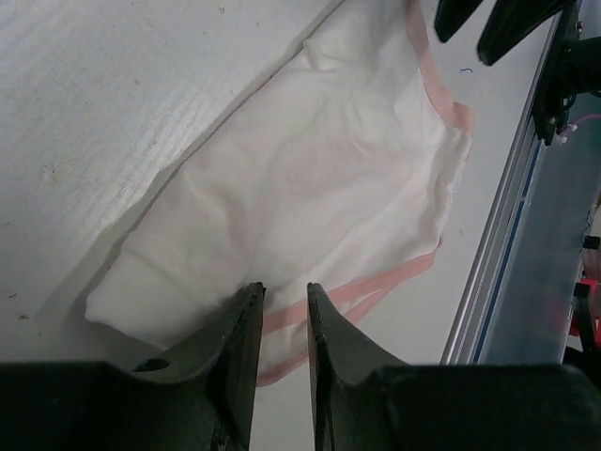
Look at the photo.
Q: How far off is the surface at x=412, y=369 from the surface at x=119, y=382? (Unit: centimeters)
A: It's about 3.1 cm.
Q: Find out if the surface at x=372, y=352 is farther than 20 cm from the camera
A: no
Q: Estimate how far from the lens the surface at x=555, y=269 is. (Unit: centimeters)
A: It's roughly 59.7 cm from the lens.
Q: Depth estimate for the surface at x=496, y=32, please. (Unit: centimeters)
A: It's 15.4 cm away.
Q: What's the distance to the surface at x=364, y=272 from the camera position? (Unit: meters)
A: Maybe 0.212 m.
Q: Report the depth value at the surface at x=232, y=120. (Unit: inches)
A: I'd say 5.4 in.
